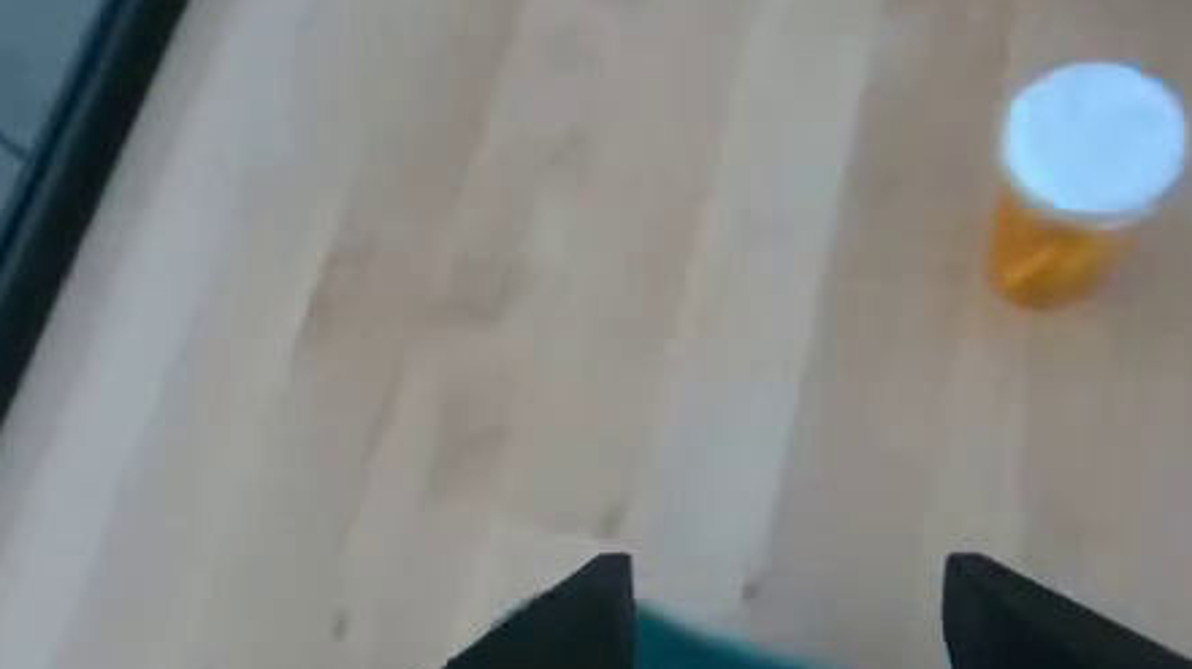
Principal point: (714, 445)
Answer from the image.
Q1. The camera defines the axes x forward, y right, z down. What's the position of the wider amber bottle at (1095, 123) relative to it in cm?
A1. 22.4, 9.8, -8.2

